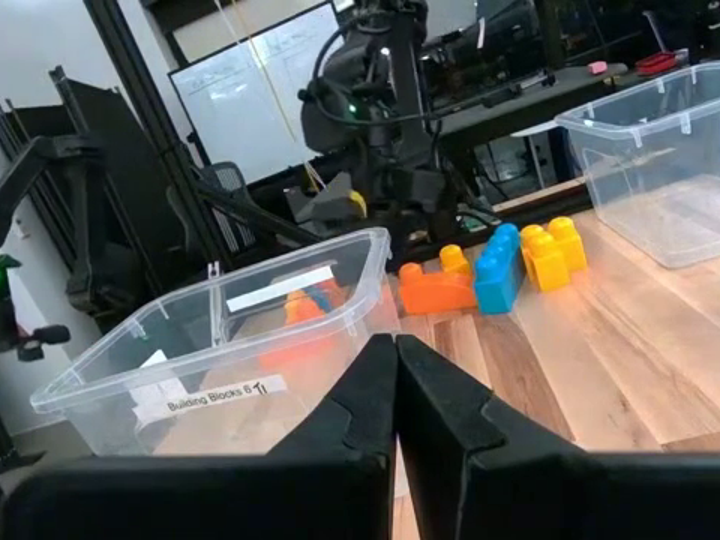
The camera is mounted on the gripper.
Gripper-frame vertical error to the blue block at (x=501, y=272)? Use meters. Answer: down 0.129m
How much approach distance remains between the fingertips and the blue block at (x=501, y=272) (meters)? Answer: about 0.392m
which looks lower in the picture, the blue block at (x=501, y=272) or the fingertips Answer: the fingertips
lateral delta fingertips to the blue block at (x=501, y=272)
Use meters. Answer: right 0.148m
